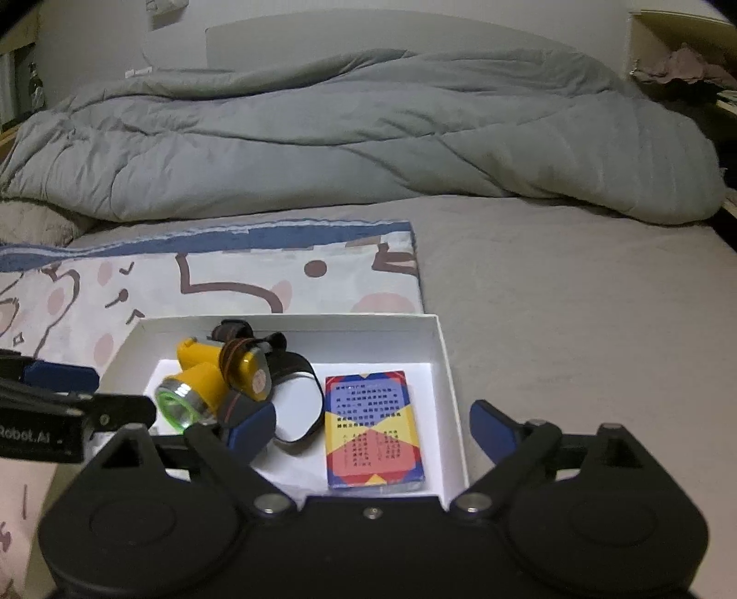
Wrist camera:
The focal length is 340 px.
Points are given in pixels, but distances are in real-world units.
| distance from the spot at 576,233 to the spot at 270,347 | 49.0 centimetres. |
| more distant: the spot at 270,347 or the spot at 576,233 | The spot at 576,233. |
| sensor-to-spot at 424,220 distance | 48.4 centimetres. |
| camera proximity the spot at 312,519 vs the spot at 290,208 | The spot at 312,519. |
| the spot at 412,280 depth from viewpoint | 33.2 centimetres. |
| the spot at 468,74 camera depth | 62.7 centimetres. |
